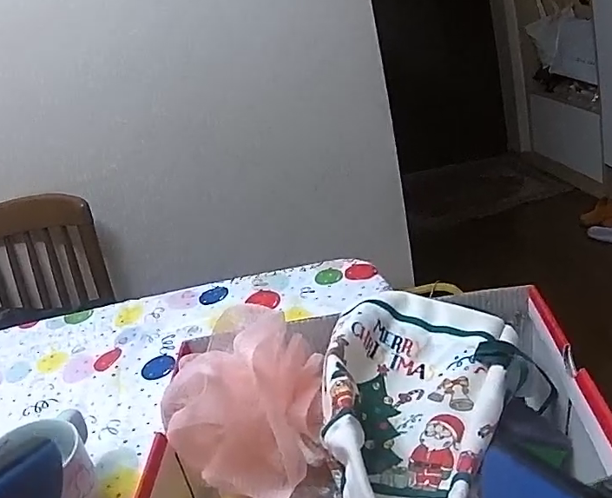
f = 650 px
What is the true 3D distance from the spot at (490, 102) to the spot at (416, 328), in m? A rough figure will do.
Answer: 2.9
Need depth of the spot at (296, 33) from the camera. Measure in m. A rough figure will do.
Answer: 1.4
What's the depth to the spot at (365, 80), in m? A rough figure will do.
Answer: 1.4
